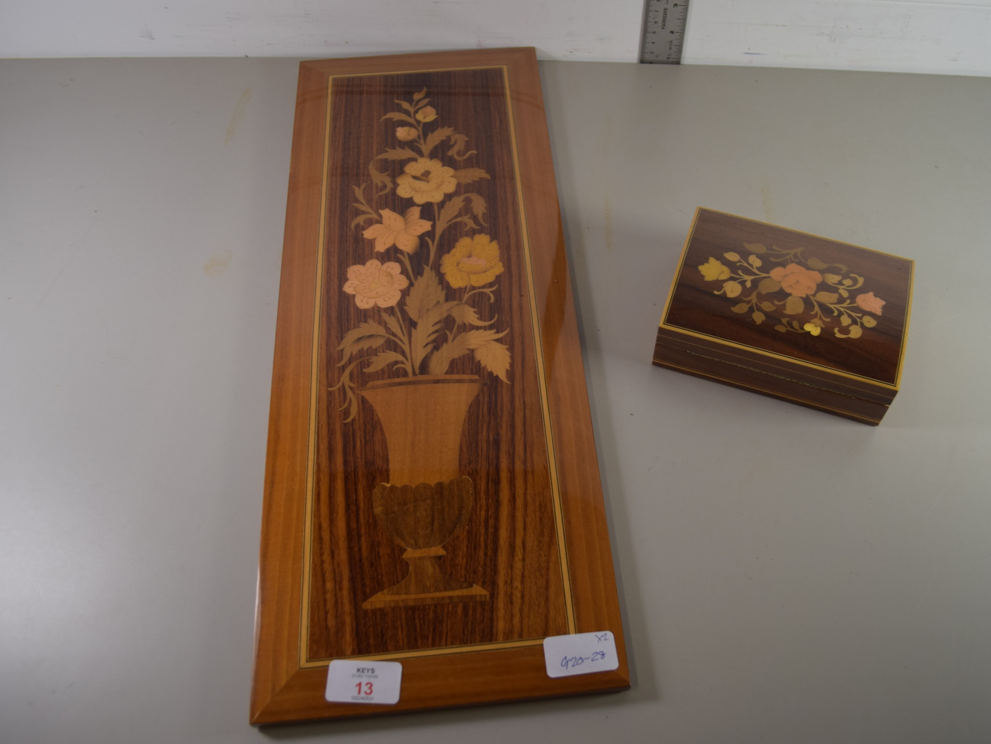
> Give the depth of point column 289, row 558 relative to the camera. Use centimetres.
About 46.1 cm.
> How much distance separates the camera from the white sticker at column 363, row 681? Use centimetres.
Estimated at 42.9 cm.
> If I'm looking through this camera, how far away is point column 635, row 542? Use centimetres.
Its depth is about 48.3 cm.
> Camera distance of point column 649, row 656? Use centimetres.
45.1 cm from the camera.
